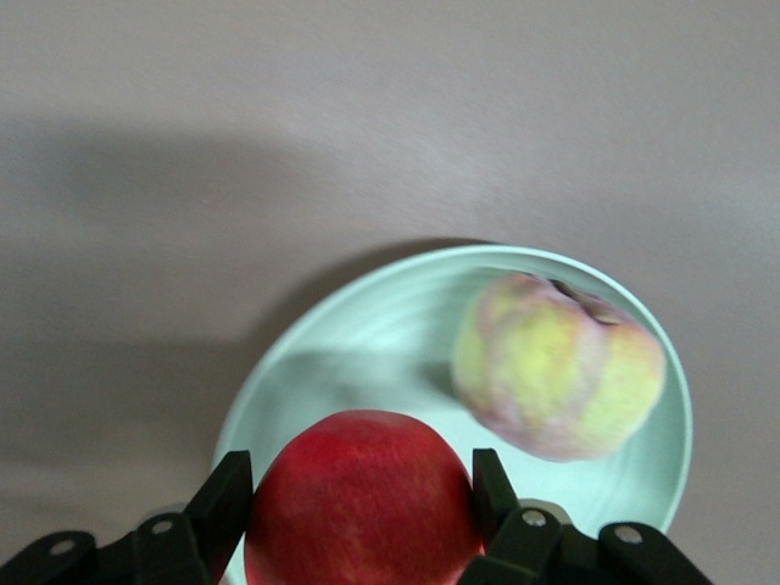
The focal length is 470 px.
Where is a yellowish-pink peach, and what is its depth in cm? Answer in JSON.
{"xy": [561, 366], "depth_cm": 15.3}
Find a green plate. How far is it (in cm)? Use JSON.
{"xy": [367, 340], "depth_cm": 20.0}
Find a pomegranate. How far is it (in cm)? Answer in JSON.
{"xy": [367, 499], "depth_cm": 13.0}
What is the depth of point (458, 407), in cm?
22.0
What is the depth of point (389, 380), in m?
0.209
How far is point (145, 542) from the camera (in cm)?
10.3
